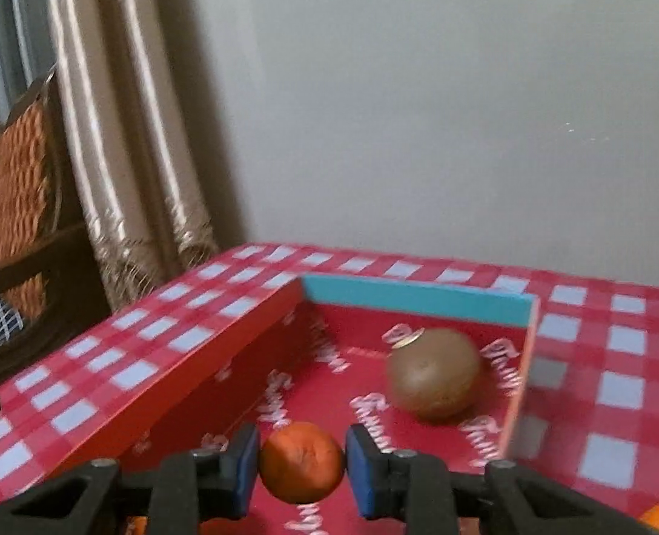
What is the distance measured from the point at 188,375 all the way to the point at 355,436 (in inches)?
5.45

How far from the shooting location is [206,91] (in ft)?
2.02

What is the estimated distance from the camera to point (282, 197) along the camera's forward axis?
60.8cm

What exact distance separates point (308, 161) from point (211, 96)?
7.68 inches

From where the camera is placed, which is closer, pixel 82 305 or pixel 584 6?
pixel 584 6

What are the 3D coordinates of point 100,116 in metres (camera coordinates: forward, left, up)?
(0.547, 0.312, 0.221)

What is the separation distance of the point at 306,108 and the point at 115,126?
0.887ft

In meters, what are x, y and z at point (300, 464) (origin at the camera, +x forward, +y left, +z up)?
(0.112, 0.007, -0.052)

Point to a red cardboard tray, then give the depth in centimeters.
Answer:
(193, 376), 22.9 centimeters

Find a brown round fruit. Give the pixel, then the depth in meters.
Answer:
(435, 373), 0.219 meters

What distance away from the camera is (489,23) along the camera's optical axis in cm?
37.0

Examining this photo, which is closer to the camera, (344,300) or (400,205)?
(344,300)

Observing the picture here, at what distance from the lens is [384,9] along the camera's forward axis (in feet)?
1.39

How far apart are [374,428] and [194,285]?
31.5cm

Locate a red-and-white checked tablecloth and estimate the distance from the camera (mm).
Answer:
(635, 340), 266 mm

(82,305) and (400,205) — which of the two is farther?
(82,305)

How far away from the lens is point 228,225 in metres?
0.69

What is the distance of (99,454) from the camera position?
0.17 metres

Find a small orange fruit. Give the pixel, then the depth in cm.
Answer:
[302, 462], 11.2 cm

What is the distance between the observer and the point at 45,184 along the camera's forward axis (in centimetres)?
69.1

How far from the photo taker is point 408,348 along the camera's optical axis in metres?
0.23
